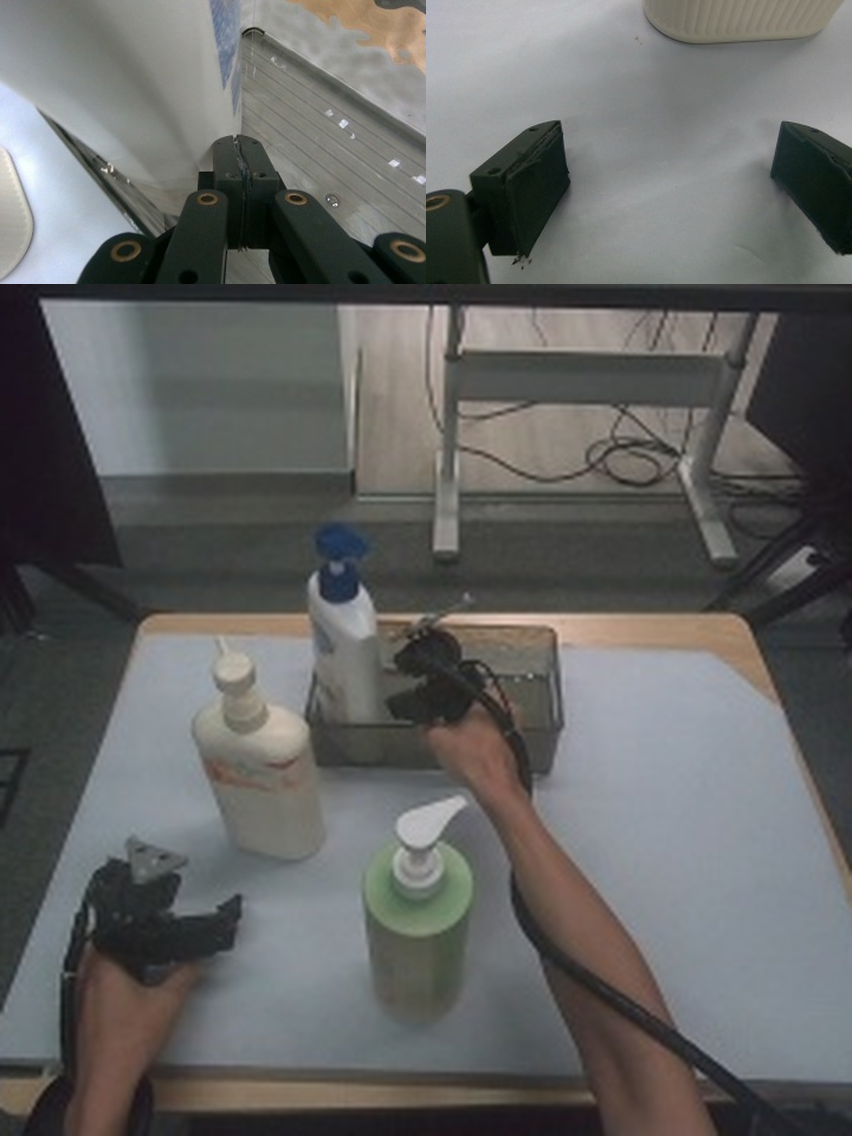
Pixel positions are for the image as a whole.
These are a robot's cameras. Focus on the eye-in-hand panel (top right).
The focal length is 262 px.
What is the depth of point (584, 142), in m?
0.11
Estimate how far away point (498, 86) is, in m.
0.12
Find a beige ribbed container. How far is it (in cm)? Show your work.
Location: (741, 16)
Endpoints: (647, 19), (829, 19)
Span in the image = 829 - 647 = 182 px
True span ≈ 9.0 cm
Distance from the camera = focal length × true span / span in the image = 262 × 9.0 / 182 = 13.0 cm
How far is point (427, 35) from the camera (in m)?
0.13
